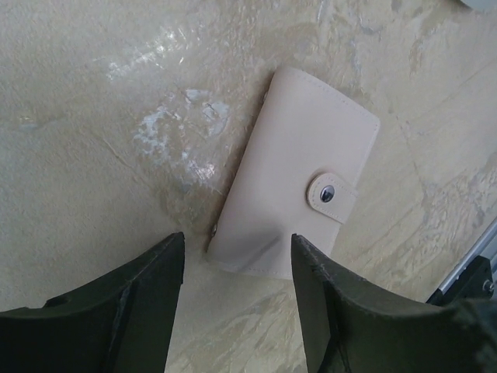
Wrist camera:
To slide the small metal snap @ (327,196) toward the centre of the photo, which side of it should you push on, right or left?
Right
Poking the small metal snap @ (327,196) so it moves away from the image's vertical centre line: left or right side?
Left
